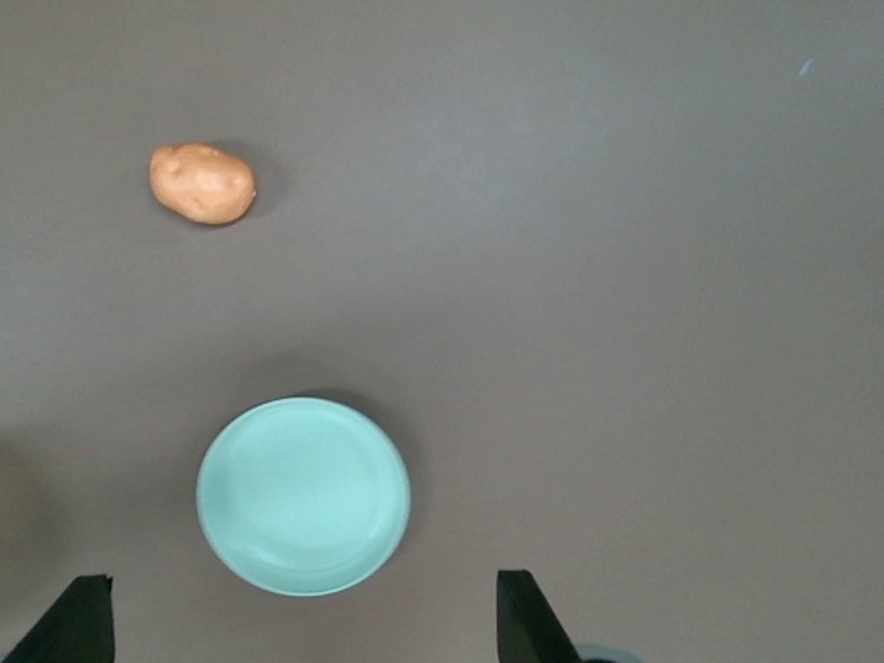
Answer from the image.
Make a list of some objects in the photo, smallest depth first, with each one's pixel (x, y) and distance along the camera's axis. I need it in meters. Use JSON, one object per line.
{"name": "brown potato", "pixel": [201, 182], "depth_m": 0.549}
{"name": "turquoise plate", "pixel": [300, 495], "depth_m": 0.637}

